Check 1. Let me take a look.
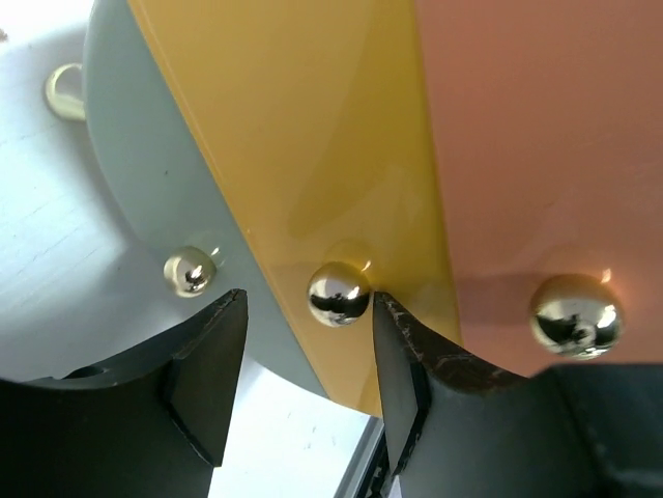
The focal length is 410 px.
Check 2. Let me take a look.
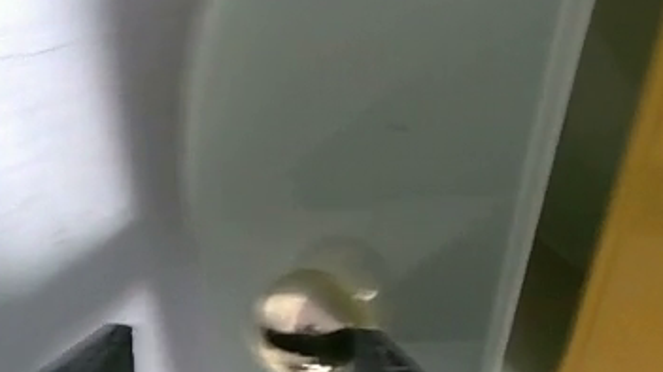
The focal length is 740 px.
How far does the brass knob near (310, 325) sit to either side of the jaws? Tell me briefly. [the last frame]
Approximately 1.4 cm right.
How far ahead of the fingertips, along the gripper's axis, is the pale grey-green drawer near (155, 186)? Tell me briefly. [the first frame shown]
Something like 4.3 cm.
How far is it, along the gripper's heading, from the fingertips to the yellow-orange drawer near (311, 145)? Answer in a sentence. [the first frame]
It's 2.2 cm.
